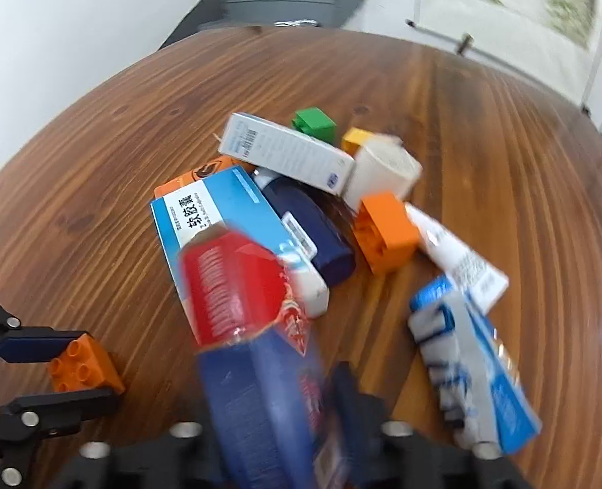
I need to know which of the spot at pixel (192,261) and the spot at pixel (128,339) is farther from the camera.
=> spot at pixel (128,339)
Is it the case that the red-and-blue playing-card box at (256,376) is closer to the camera than the spot at pixel (107,102)? (Y/N)
=> Y.
how far behind the spot at pixel (288,382), depth-wise, is the spot at pixel (357,307)? In cm, please. Just the number.
=> 8.0
How much farther from the camera is the spot at pixel (323,135) than the spot at pixel (437,264)? In cm, please. Just the number.
=> 4.3
Judging from the image, how far is the spot at pixel (323,135) from the red-and-blue playing-card box at (256,376)? In cm, please. Just the number.
=> 18.2
How far is the spot at pixel (107,102) away from the spot at pixel (357,307)? In cm, please. Just the number.
=> 48.0
